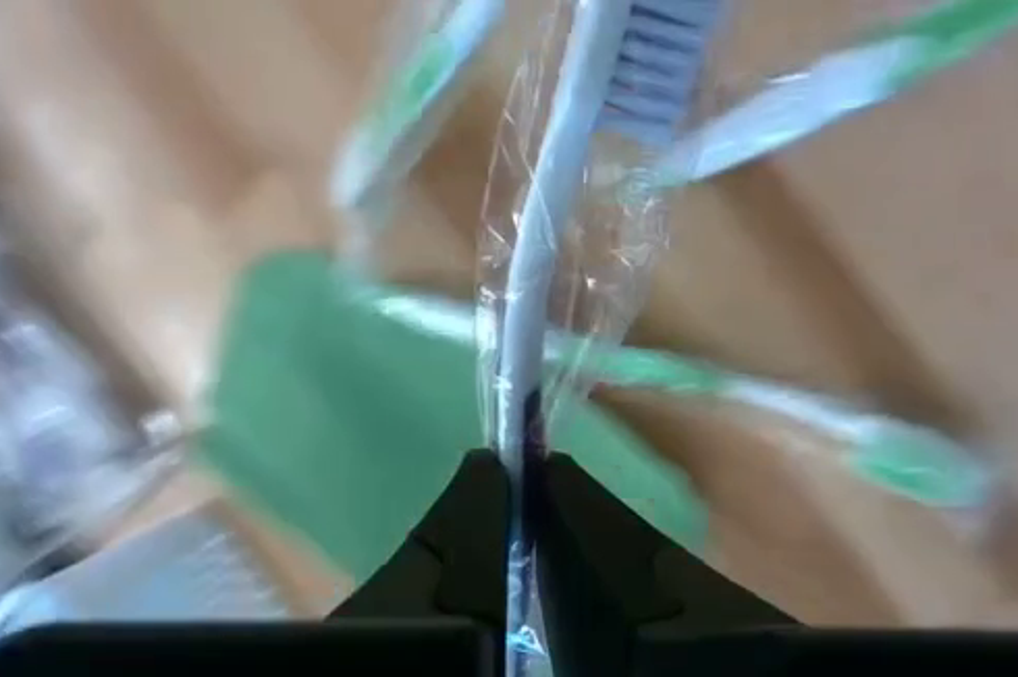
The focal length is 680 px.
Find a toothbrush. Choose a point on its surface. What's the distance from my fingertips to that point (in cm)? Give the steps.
Where the fingertips would meet: pixel (521, 496), depth: about 11.0 cm
Toothbrush: pixel (915, 48), depth: about 15.5 cm
Forward = object depth - fingertip depth = 15.5 - 11.0 = 4.5 cm
Right of the fingertips: about 9.6 cm
Down from the fingertips: about -9.6 cm
Total distance = sqrt(forward^2 + right^2 + down^2) = sqrt(4.5^2 + 9.6^2 + (-9.6)^2) = 14.3 cm
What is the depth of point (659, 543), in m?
0.075
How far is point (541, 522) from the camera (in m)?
0.088
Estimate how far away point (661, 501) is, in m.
0.217
